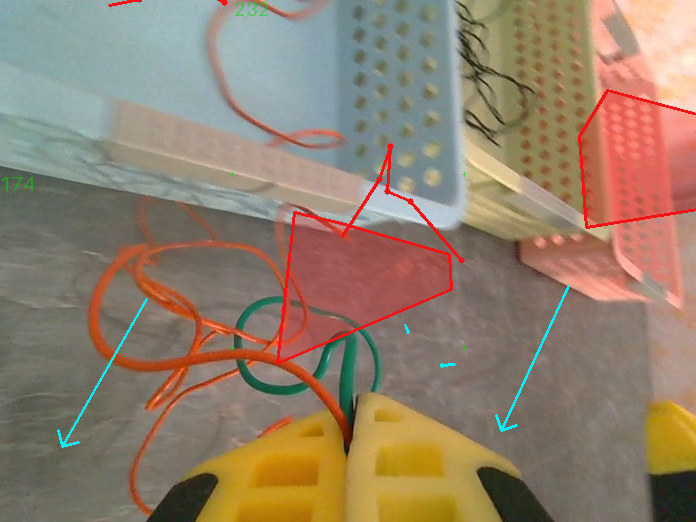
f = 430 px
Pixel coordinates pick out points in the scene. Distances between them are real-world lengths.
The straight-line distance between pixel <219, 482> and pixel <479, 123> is 37cm.
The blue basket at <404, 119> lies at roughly 22cm from the camera.
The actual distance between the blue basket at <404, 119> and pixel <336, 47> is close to 9cm.
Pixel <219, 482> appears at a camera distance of 6cm.
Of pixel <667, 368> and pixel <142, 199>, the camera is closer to pixel <142, 199>.
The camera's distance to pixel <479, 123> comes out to 37cm.
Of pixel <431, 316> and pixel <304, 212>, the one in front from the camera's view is pixel <304, 212>.
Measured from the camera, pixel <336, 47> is 27cm away.
